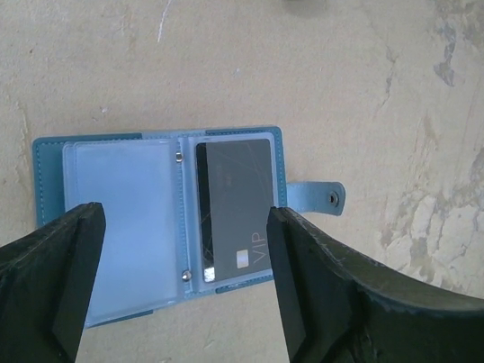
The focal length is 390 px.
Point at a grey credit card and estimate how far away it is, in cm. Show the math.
Location: (235, 178)
Edge pixels: (233, 141), (240, 275)
Apparent size = √((240 - 233)² + (275 - 141)²) = 134 px
Physical size ≈ 8.5 cm
Depth = focal length · physical size / apparent size = 390 · 8.5 / 134 = 24.7 cm
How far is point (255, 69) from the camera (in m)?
0.265
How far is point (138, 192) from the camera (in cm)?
21.3
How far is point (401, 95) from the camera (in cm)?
33.5
